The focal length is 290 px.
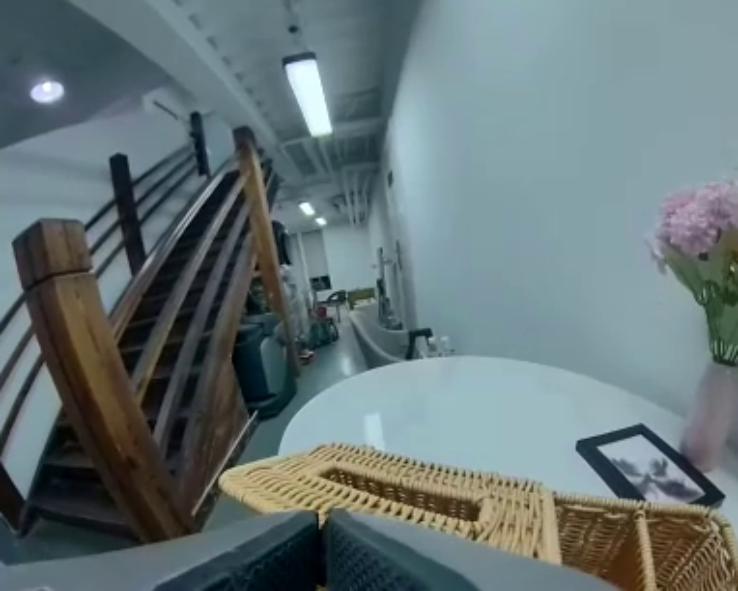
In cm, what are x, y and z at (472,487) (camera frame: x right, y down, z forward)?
(7.3, 12.1, 16.3)

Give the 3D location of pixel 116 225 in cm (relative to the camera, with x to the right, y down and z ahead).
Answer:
(-263.4, -92.5, 253.7)

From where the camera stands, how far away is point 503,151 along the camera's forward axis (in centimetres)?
88.8

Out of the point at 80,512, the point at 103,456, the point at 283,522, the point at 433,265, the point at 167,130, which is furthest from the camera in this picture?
the point at 167,130

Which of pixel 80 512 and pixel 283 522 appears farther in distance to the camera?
pixel 80 512

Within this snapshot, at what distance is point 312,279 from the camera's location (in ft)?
14.777

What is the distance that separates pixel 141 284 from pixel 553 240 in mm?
1317

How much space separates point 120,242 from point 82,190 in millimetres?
688

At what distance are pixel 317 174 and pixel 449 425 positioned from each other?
4.482 metres

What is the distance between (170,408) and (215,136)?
200.62 inches

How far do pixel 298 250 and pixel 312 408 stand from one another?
4100 millimetres

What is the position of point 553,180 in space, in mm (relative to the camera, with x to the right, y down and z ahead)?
(437, -287, 667)

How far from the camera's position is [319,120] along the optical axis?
263.3cm

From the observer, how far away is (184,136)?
4.239m

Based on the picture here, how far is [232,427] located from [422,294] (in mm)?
1793

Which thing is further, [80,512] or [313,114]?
[313,114]

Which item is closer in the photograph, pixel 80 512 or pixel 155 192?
pixel 80 512

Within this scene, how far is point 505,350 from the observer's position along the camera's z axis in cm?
100.9

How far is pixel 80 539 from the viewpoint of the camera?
711 millimetres

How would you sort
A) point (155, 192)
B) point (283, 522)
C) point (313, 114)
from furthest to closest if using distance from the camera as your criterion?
point (155, 192) > point (313, 114) > point (283, 522)

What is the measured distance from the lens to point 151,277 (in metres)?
0.994

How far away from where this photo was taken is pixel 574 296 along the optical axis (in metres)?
0.629

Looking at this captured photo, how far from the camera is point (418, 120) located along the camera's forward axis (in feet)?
5.994
